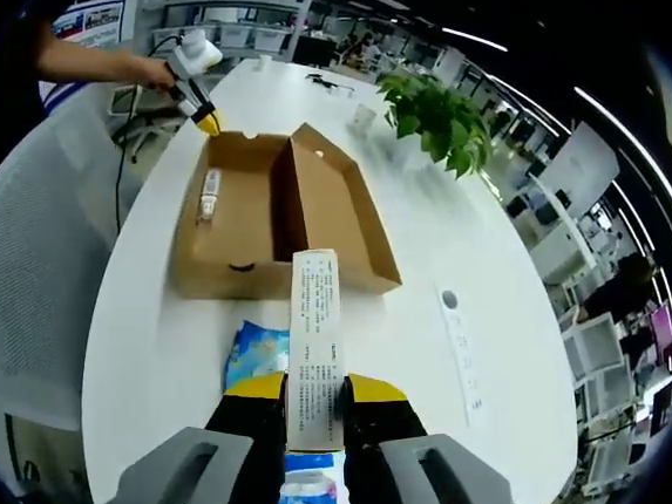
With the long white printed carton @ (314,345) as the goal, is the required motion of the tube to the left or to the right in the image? right
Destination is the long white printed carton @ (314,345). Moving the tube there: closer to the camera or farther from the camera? closer
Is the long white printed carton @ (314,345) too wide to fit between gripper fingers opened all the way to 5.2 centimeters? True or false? false
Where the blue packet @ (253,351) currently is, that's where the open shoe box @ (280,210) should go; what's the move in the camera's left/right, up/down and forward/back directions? 0.8 centimeters to the left; 18.4 centimeters down; 16.8 centimeters back
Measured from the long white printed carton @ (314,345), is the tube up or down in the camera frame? up
